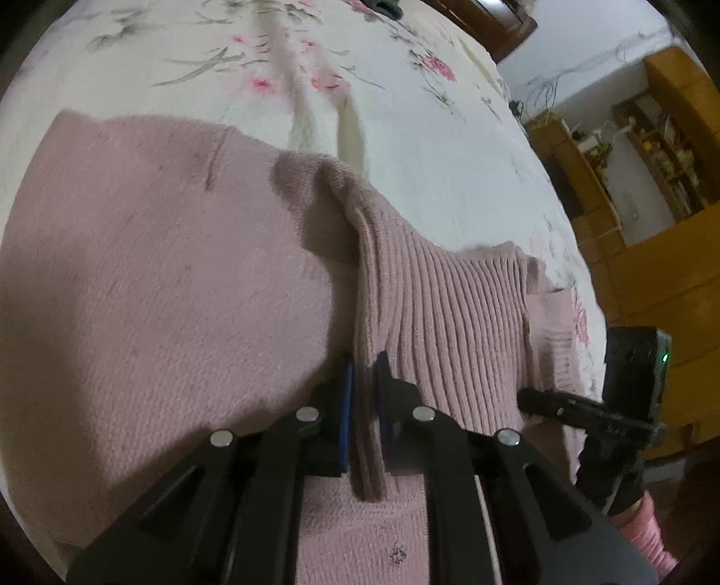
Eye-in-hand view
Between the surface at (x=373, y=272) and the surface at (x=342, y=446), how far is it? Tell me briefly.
It's about 3 inches.
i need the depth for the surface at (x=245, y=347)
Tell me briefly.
Roughly 3 inches.
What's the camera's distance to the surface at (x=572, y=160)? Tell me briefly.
Looks like 51 inches.
